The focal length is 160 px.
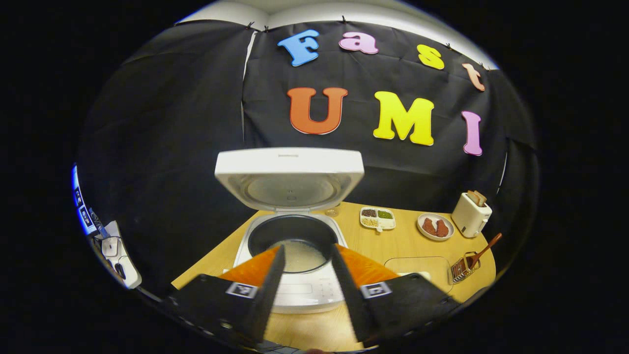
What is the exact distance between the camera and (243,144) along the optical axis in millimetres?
855

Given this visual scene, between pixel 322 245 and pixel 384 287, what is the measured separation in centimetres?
29.6

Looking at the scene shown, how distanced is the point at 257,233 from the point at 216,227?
27.77 inches

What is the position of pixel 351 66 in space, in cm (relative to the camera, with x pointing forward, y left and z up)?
(67.1, -21.8, 75.6)

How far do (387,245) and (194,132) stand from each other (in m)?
1.014

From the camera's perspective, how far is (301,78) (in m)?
0.756

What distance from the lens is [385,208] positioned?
704 millimetres

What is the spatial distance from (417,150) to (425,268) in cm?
67.2

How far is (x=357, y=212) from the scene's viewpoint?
2.259ft

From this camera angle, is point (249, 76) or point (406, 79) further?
point (249, 76)

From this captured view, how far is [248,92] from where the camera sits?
0.748 metres

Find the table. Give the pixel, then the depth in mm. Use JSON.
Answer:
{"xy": [393, 241], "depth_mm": 475}

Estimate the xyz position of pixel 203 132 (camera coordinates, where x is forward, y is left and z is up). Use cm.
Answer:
(63.0, 57.3, 27.7)

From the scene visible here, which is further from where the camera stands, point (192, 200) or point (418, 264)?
point (192, 200)

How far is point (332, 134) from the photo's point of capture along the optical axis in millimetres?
822

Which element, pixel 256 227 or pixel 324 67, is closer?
pixel 256 227

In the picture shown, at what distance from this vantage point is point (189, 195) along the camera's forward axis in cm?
63.6

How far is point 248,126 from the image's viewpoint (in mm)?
833
